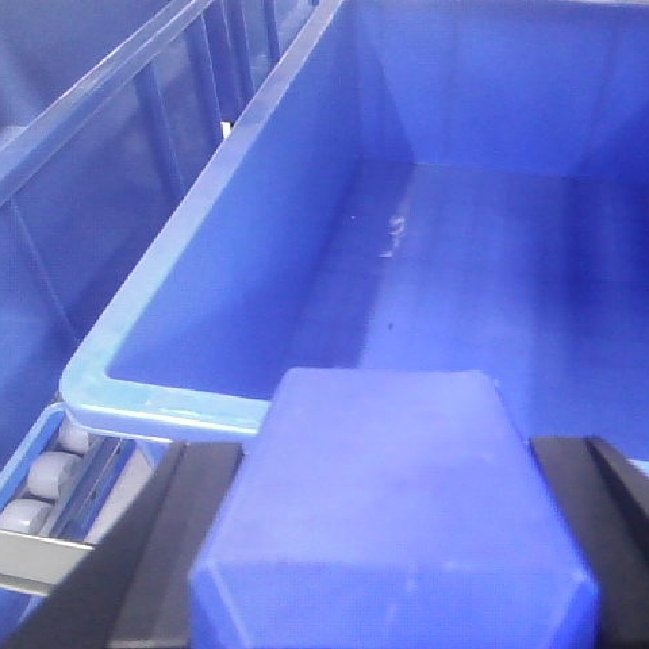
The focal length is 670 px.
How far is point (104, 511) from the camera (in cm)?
39.2
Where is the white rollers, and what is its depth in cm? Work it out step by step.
Location: (41, 472)
Opposite edges: (34, 462), (66, 482)
Size in pixels = sqrt((66 - 34)^2 + (482 - 462)^2) = 38 px
Physical size: about 2.6 cm
Distance from the camera = focal length * physical size / size in pixels = 670 * 2.6 / 38 = 45.8 cm
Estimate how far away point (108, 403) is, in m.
0.269
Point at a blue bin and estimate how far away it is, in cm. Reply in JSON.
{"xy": [157, 394], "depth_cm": 27.2}
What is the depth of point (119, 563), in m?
0.079
